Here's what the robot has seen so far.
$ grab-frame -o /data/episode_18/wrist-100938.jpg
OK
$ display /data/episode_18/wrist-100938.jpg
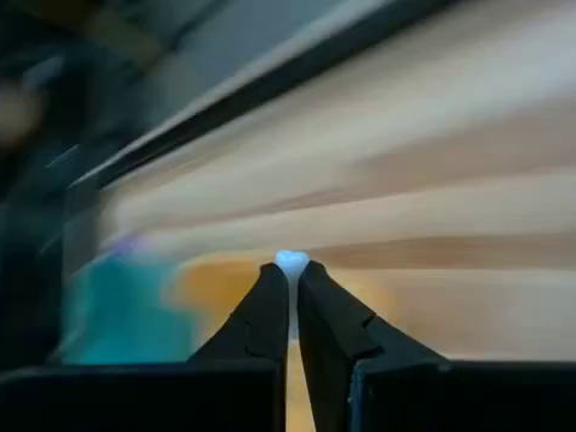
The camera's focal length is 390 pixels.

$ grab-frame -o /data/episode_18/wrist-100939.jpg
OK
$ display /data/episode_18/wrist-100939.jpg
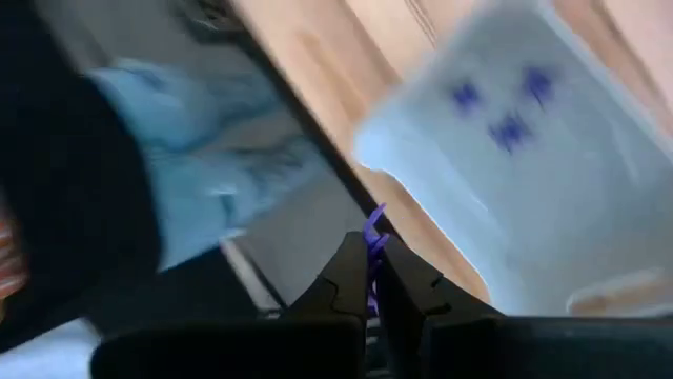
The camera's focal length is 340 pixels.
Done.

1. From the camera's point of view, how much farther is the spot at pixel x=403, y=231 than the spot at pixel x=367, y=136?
About 3.7in.
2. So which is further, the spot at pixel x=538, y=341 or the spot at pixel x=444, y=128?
The spot at pixel x=444, y=128.
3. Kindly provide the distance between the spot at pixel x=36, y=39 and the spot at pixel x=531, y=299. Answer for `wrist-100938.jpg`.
About 110.8in.
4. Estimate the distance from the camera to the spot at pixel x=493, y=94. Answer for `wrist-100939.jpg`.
About 10.5in.
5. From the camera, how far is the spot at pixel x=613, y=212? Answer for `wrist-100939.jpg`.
About 10.1in.
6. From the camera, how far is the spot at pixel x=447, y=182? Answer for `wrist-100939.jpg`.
About 12.1in.
